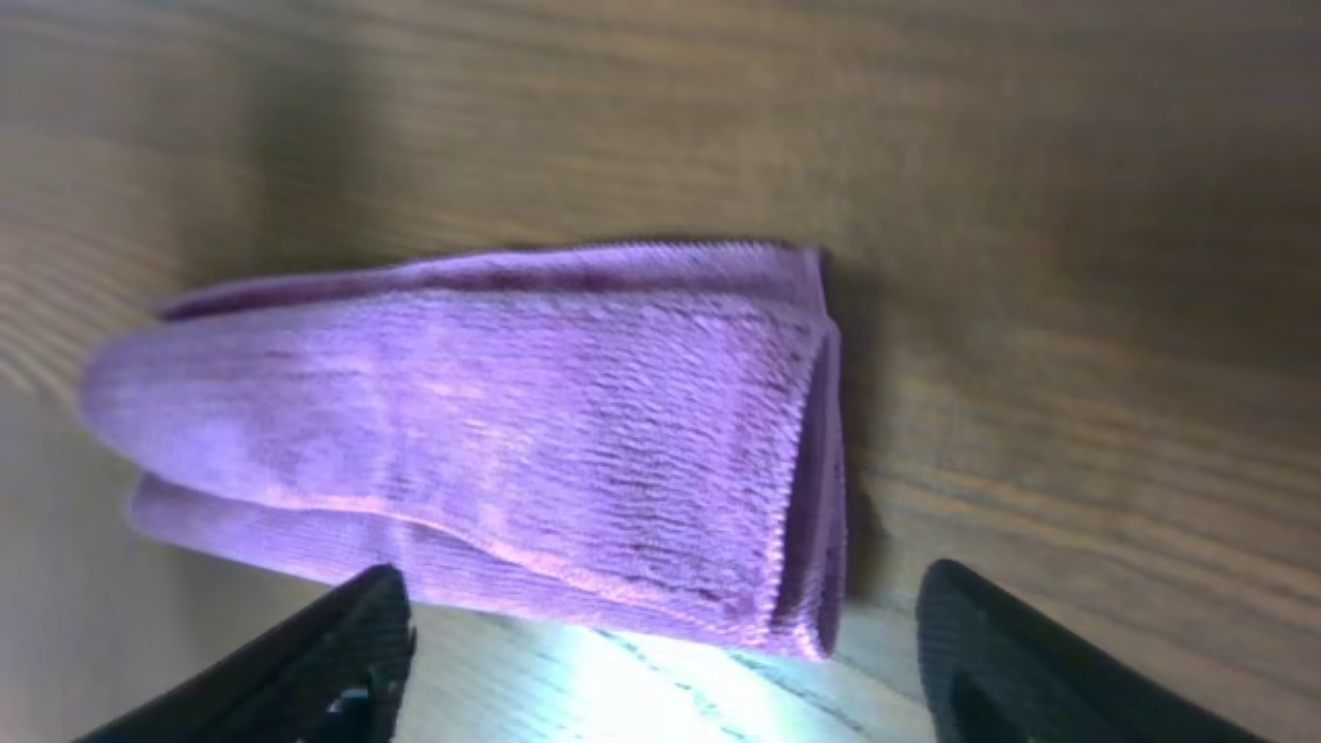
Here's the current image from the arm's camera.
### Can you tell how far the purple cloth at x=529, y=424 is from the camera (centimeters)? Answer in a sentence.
The range from the camera to the purple cloth at x=529, y=424 is 20.1 centimeters.

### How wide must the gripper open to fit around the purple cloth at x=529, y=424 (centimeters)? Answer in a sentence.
In reality, the purple cloth at x=529, y=424 is 11.9 centimeters wide.

